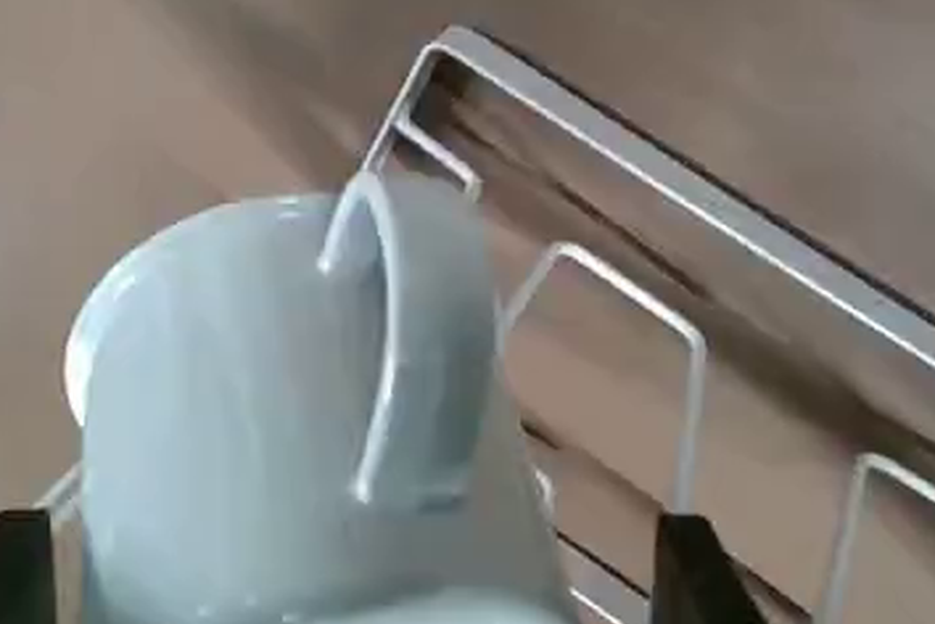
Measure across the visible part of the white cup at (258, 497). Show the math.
Physical span ≈ 5.9 cm
Edge pixels: (80, 501), (540, 491)
Span in pixels = √((540 - 80)² + (501 - 491)²) = 460 px
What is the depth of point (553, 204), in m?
0.26
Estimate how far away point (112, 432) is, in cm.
13.6
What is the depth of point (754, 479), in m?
0.27
